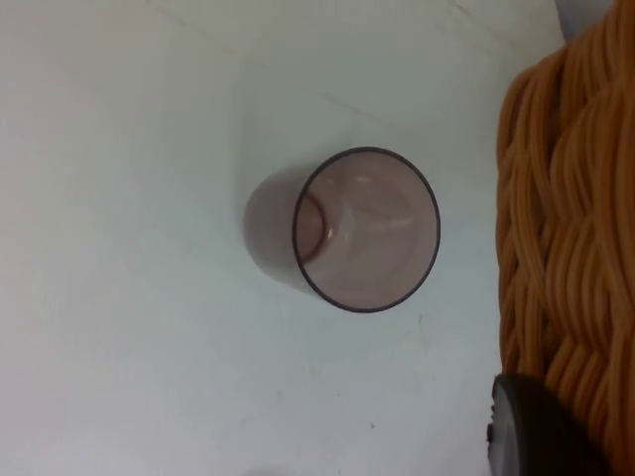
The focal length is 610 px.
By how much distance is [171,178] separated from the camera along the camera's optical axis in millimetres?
320

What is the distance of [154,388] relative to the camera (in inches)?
12.59

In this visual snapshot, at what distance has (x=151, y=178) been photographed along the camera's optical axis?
31.6 cm

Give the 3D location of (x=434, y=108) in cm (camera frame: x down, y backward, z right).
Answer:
(-8.8, -38.3, 7.1)

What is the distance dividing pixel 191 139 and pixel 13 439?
0.564ft

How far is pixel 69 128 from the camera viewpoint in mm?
300

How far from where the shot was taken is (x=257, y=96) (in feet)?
1.105

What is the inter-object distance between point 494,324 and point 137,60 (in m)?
0.270

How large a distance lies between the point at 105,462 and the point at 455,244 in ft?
0.786

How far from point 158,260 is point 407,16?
20.9 centimetres

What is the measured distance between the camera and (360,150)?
9.75 inches

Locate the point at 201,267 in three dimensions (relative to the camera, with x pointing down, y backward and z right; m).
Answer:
(0.010, -0.328, -0.064)

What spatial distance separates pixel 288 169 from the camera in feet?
1.134

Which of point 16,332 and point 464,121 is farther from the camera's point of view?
point 464,121

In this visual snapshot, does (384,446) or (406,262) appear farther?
(384,446)

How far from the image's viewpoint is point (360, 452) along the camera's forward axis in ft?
1.212

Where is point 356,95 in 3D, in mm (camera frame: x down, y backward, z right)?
(-91, -361, 21)

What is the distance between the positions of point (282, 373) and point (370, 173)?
13.1 centimetres

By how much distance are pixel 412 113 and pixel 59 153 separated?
20.3 cm

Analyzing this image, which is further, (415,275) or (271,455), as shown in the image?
(271,455)

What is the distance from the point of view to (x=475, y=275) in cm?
39.9
